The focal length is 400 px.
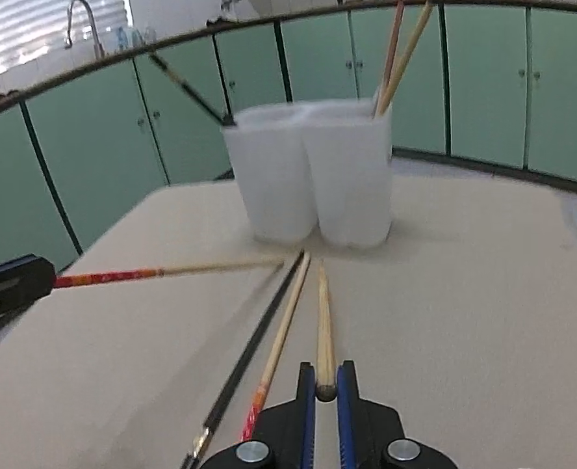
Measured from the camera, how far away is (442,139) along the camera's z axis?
1684 mm

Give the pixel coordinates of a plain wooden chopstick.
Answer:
(321, 322)

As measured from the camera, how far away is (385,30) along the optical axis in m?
1.60

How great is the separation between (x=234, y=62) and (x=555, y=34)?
144.7 centimetres

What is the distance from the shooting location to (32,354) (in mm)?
317

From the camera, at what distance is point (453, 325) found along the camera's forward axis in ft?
0.84

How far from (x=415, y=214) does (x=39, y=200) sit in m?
1.44

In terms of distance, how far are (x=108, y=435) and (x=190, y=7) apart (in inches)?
97.35

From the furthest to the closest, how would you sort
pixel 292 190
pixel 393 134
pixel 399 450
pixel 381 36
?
1. pixel 393 134
2. pixel 381 36
3. pixel 292 190
4. pixel 399 450

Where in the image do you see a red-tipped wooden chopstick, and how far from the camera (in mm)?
[284, 328], 286 mm

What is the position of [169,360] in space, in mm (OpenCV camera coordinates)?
(-91, 93, 281)

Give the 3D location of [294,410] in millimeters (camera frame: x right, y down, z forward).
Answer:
(1, 44, 93)

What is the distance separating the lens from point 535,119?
4.341 feet

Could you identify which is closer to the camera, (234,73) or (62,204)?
(62,204)

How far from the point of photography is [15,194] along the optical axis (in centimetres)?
124.5

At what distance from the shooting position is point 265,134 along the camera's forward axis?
1.096 ft

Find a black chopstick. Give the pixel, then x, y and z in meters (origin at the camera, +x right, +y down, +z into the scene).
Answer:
[255,342], at (-0.025, 0.077, 0.280)

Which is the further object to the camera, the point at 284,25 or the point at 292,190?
the point at 284,25

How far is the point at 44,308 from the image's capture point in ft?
1.26

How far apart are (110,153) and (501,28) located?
161.1cm
